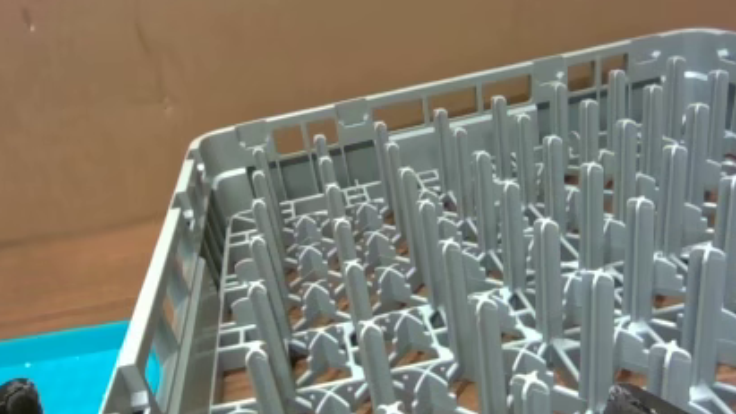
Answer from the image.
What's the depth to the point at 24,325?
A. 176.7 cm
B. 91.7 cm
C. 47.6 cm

C

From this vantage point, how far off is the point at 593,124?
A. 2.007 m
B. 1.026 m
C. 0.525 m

C

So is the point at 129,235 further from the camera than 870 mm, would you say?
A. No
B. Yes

A

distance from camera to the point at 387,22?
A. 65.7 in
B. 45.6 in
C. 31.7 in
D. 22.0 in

D

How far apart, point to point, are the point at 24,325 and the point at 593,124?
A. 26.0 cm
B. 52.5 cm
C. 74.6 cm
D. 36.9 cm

B

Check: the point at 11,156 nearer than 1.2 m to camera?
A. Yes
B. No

A

